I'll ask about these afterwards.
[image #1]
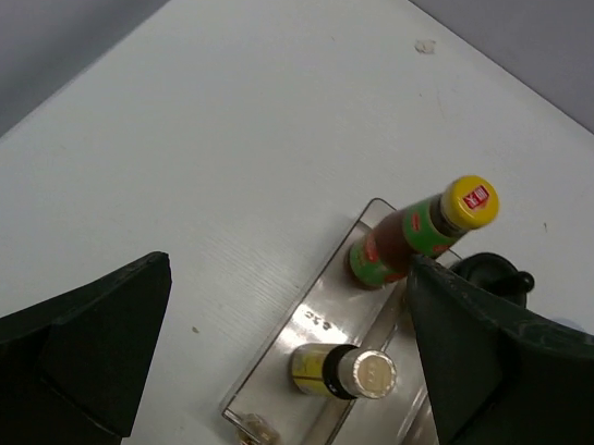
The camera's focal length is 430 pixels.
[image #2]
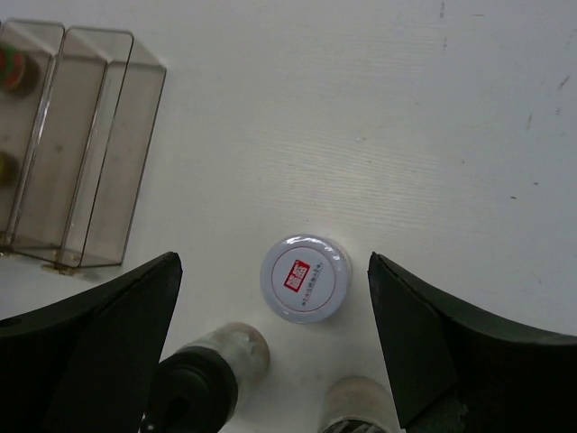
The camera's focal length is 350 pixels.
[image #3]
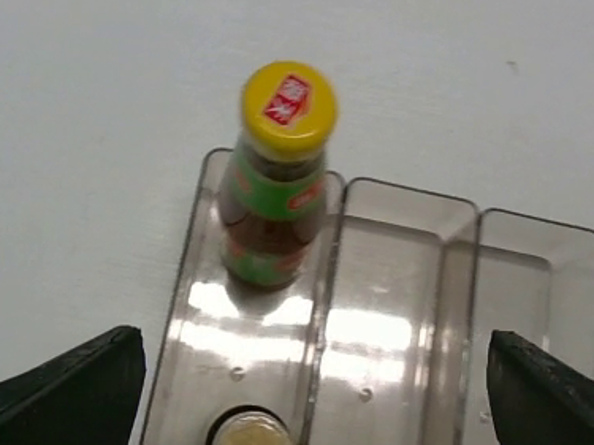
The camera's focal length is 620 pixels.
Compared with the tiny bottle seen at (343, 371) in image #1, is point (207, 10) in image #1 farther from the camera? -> yes
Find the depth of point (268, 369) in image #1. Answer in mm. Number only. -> 385
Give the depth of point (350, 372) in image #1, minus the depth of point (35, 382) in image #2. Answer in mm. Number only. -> 187
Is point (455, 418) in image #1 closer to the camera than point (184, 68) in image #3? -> yes
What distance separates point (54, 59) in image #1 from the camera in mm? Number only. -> 429
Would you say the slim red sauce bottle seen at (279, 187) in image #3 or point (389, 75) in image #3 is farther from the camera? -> point (389, 75) in image #3
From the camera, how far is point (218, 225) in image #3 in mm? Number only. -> 393
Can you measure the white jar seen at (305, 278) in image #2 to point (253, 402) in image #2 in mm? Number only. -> 171
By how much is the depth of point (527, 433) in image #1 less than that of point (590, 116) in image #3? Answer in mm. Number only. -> 380
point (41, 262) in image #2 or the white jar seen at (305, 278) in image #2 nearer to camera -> white jar seen at (305, 278) in image #2
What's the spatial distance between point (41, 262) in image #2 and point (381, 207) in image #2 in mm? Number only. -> 381
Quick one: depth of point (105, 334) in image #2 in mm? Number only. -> 90
